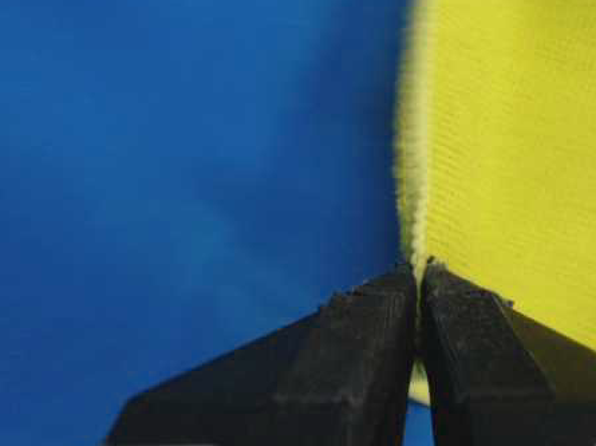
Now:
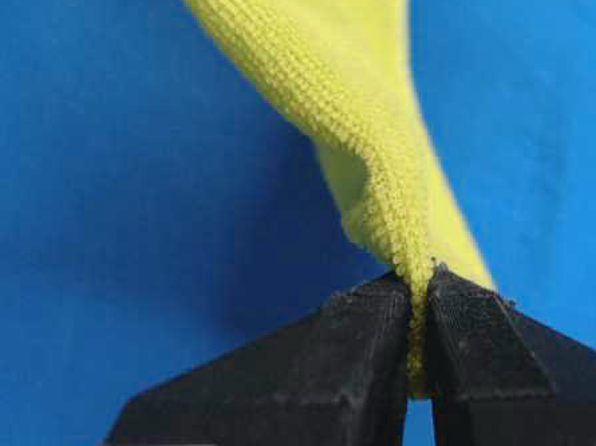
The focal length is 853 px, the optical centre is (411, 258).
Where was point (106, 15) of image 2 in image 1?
out of view
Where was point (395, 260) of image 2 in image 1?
moved
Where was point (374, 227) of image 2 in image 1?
moved
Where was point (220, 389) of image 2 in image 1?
on the gripper
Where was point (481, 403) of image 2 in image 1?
on the gripper
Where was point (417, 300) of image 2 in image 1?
moved
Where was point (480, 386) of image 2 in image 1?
on the gripper
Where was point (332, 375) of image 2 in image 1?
on the gripper
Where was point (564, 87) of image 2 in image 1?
out of view
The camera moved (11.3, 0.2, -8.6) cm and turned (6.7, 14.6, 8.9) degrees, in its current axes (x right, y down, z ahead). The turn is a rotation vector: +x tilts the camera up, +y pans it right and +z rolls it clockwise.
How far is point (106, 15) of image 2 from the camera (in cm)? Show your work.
Match in image 1: out of view, so can't triangulate
Depth by eye ≈ 33.0 cm
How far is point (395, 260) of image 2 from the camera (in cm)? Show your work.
Match in image 1: it moved, so can't triangulate
Depth by eye ≈ 14.6 cm
